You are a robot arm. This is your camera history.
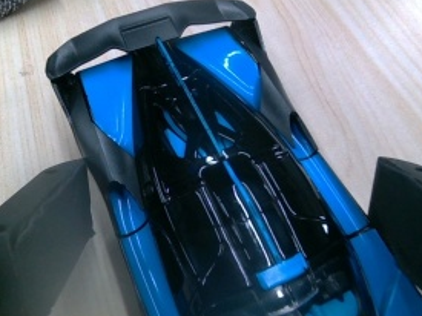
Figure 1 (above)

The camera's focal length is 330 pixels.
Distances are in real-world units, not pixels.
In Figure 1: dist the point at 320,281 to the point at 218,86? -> 55 millimetres
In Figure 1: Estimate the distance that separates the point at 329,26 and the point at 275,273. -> 122 millimetres
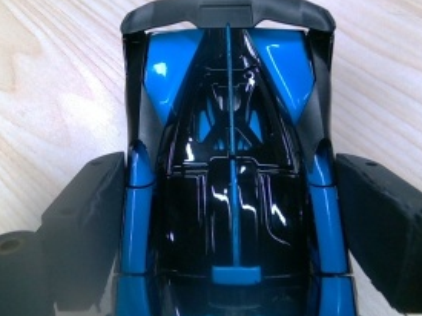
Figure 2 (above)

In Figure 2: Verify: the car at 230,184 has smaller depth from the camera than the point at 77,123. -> yes
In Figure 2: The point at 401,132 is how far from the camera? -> 138 millimetres
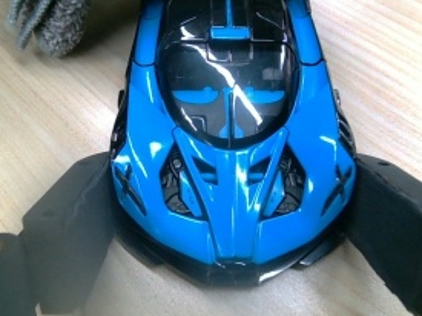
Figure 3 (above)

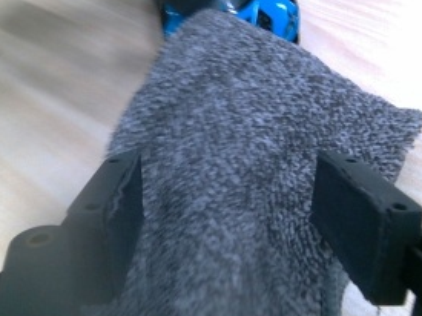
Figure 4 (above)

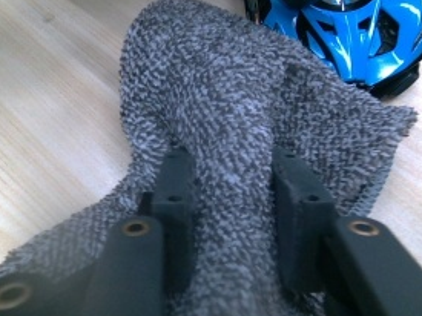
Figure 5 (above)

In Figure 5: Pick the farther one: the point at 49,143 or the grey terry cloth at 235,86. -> the point at 49,143
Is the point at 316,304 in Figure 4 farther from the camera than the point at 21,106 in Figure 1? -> no
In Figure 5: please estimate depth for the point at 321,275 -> 71 millimetres
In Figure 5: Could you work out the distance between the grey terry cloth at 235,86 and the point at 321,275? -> 52 millimetres
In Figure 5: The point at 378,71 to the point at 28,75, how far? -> 141 millimetres
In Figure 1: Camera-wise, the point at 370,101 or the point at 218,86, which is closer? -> the point at 218,86
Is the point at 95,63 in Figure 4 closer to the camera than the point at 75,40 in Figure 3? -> no
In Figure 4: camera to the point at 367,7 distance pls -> 189 millimetres
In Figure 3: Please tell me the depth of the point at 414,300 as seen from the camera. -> 68 millimetres
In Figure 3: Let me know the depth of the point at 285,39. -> 104 millimetres
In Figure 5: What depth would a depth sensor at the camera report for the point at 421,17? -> 123 millimetres
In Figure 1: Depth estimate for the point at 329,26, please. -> 155 millimetres
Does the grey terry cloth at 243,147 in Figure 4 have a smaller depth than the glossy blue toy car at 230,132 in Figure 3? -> no
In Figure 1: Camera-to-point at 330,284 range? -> 82 millimetres
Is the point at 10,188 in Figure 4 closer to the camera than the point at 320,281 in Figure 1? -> no
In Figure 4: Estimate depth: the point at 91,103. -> 163 millimetres
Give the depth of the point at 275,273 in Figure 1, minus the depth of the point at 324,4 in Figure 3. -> -78 millimetres
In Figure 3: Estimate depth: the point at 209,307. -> 92 millimetres
